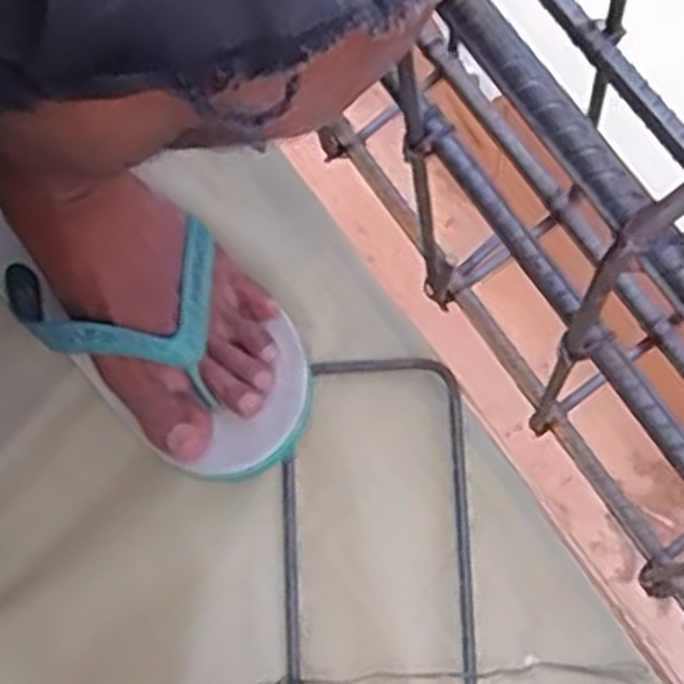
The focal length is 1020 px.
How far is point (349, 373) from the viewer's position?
1.963 ft

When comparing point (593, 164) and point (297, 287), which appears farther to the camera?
point (297, 287)

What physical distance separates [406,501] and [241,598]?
0.352ft

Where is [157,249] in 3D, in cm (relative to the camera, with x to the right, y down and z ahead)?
(-10.5, -5.3, 59.2)

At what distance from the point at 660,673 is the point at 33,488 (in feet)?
1.214

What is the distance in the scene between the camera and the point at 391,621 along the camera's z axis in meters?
0.554

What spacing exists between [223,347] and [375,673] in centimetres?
19.8

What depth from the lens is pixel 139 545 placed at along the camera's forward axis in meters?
0.583

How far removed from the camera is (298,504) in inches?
22.97

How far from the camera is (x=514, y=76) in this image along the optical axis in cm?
29.3

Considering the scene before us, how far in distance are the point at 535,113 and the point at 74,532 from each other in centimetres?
40.4

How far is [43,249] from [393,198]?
19.4 cm

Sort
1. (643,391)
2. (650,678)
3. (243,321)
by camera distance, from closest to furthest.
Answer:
(643,391), (650,678), (243,321)

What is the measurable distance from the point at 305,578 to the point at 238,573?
0.038m

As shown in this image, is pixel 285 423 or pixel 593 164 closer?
pixel 593 164

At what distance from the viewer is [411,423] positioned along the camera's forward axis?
587 millimetres

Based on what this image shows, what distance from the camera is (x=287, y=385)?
1.881 feet

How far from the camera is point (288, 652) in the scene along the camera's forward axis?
0.557 meters

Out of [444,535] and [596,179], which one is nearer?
[596,179]

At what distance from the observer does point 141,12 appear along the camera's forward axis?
199 mm

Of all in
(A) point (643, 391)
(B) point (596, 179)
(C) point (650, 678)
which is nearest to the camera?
(B) point (596, 179)

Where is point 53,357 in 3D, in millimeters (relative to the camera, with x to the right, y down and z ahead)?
(-173, 10, 622)

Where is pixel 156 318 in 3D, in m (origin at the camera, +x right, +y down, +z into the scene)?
(-0.103, -0.013, 0.574)
